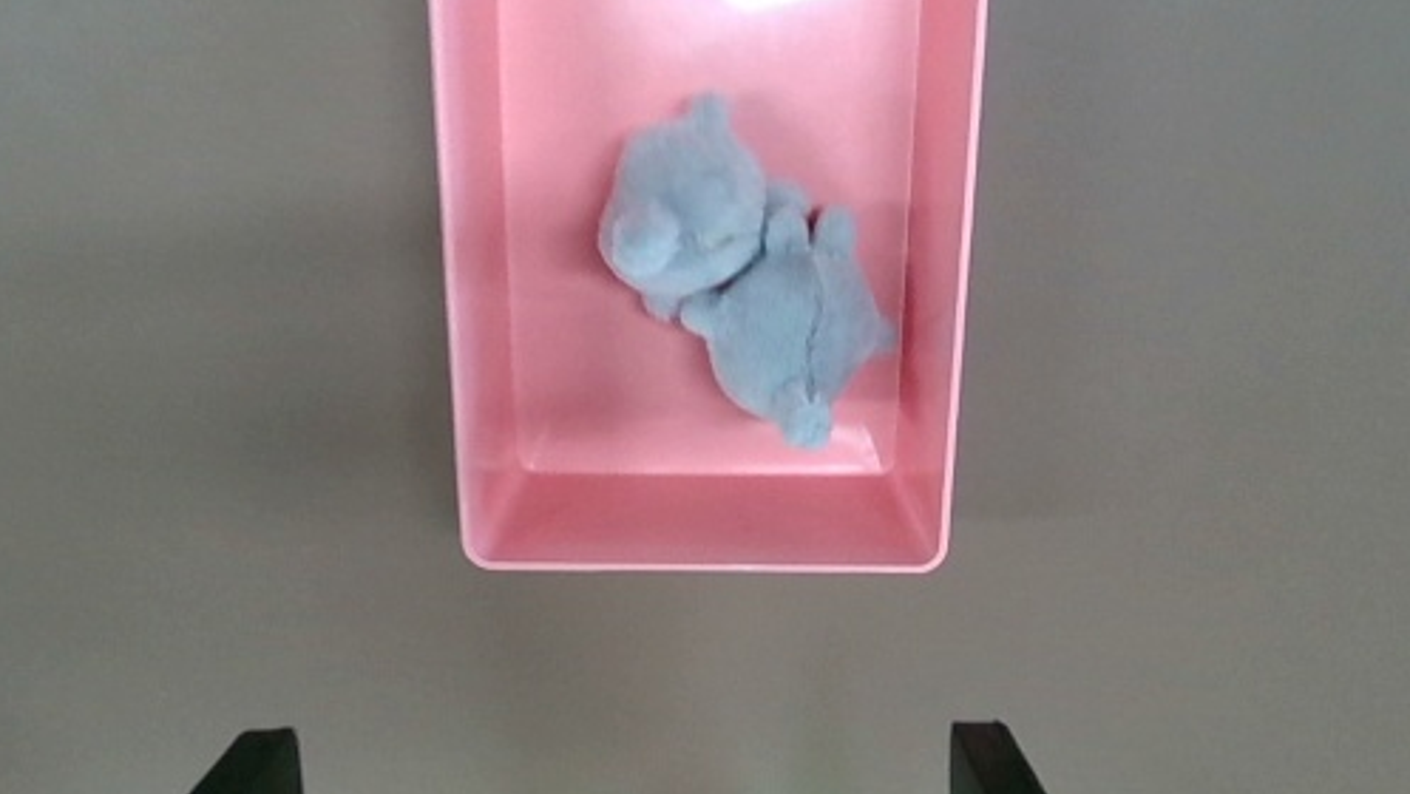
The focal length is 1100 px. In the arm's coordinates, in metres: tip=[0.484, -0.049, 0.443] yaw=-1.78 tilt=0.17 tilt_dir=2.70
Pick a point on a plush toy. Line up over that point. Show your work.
Plush toy: at (730, 265)
Going straight down, the gripper lands at: (699, 244)
Error right in the picture ~ 0.015 m
Error up in the picture ~ -0.012 m
Picture right, in the arm's axes = (cos(yaw), sin(yaw)) = (cos(-1.78), sin(-1.78)) = (-0.208, -0.978)
Picture up, in the arm's axes = (-sin(yaw), cos(yaw)) = (0.978, -0.208)
Move = error right * picture right + error up * picture up = 0.015 * (-0.208, -0.978) + (-0.012) * (0.978, -0.208) = (-0.015, -0.012) m
Goal = tip + move = (0.484, -0.049) + (-0.015, -0.012) = (0.469, -0.061) m
Length of the move = sqrt((-0.015)**2 + (-0.012)**2) = 0.019 m
Lined up already (within 0.02 m)? 0.019 < 0.02, so yes
